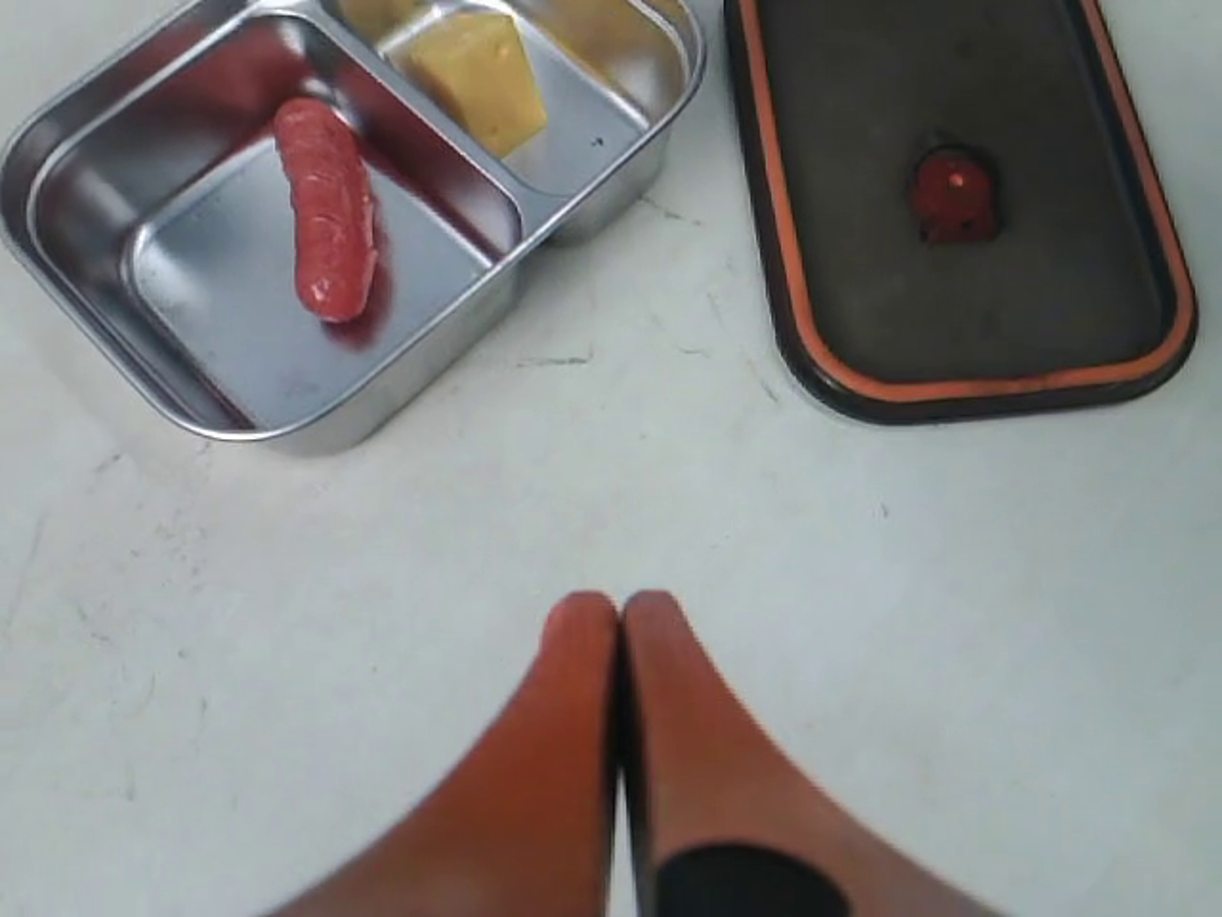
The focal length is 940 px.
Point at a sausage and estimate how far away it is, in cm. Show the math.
Position in the image: (319, 153)
Endpoints: (295, 214), (372, 202)
Size in the image = sqrt((372 - 295)^2 + (214 - 202)^2) = 78 px
Real size: about 2.8 cm
Depth = focal length * real size / size in the image = 940 * 2.8 / 78 = 33.7 cm
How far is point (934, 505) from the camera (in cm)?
33.2
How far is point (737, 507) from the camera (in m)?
0.33
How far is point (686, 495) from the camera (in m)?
0.33
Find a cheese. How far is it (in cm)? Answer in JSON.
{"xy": [468, 62], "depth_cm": 34.1}
